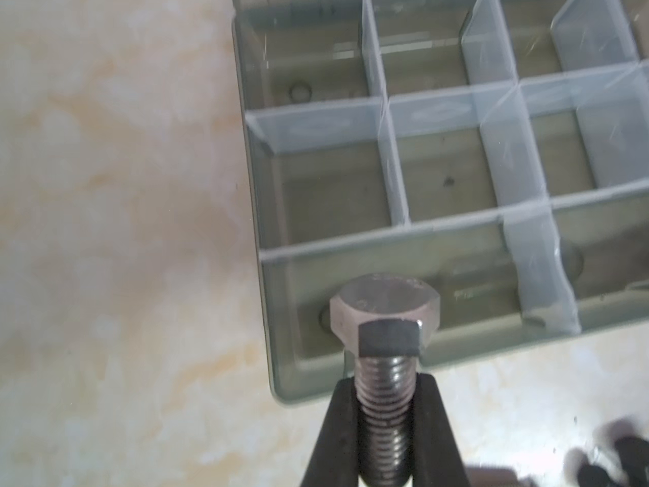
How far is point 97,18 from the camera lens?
0.820 feet

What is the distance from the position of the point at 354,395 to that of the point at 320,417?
14.5 centimetres

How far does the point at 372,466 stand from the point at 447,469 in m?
0.031

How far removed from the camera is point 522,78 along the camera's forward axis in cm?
21.5

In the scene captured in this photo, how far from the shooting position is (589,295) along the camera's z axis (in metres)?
0.204

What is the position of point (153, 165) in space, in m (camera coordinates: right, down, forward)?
(-0.108, -0.049, 0.238)

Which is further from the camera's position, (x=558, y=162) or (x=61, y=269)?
(x=61, y=269)

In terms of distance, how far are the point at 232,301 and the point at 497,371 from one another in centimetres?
16.9

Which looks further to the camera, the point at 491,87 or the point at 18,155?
the point at 18,155

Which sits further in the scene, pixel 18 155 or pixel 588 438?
pixel 18 155

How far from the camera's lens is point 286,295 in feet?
0.710

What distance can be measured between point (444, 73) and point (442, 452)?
223mm

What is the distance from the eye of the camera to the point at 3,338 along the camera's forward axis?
23.7 cm

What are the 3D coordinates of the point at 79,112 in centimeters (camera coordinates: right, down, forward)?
(-15.7, -8.2, 24.5)

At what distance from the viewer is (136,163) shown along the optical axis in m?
0.239

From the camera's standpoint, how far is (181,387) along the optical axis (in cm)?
22.5

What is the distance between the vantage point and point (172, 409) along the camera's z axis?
0.738ft
